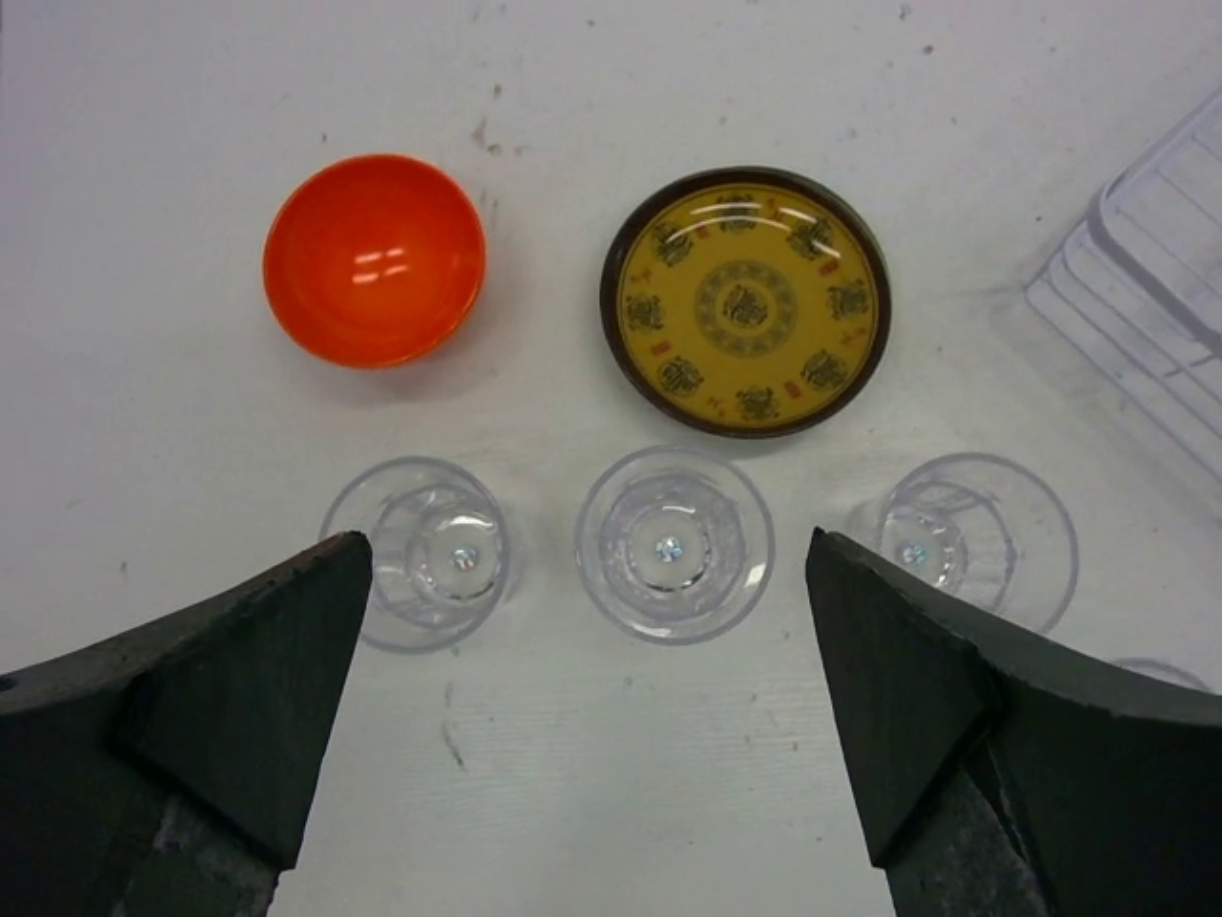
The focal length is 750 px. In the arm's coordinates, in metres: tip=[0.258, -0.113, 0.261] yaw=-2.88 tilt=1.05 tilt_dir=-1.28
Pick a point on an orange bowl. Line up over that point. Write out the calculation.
Orange bowl: pixel (375, 258)
Spot straight below the gripper: (624, 606)
Error right in the image ≈ -0.134 m
Error up in the image ≈ 0.182 m
Image right, in the arm's axes = (cos(yaw), sin(yaw)) = (cos(-2.88), sin(-2.88)) = (-0.966, -0.259)
Image up, in the arm's axes = (-sin(yaw), cos(yaw)) = (0.259, -0.966)
Move = error right * image right + error up * image up = -0.134 * (-0.966, -0.259) + 0.182 * (0.259, -0.966) = (0.177, -0.141) m
Target = tip + move = (0.258, -0.113) + (0.177, -0.141) = (0.435, -0.254) m
Distance to move = sqrt(0.177^2 + (-0.141)^2) = 0.226 m
Lined up before moving (within 0.02 m)? 0.226 >= 0.02, so no
